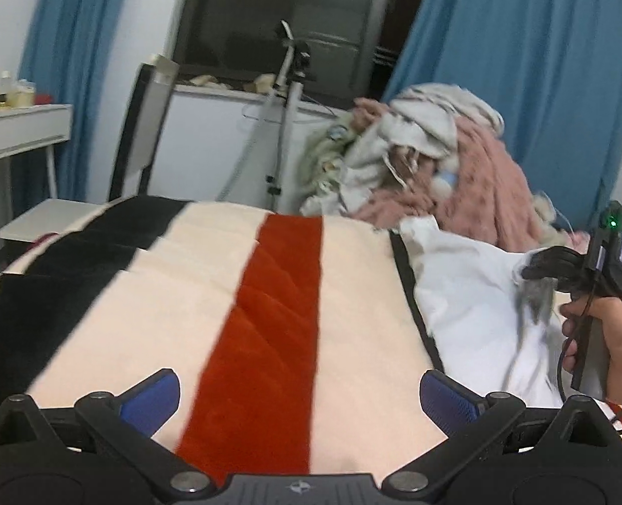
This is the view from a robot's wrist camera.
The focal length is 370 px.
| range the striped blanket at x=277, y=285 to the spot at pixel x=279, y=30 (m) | 1.173 |
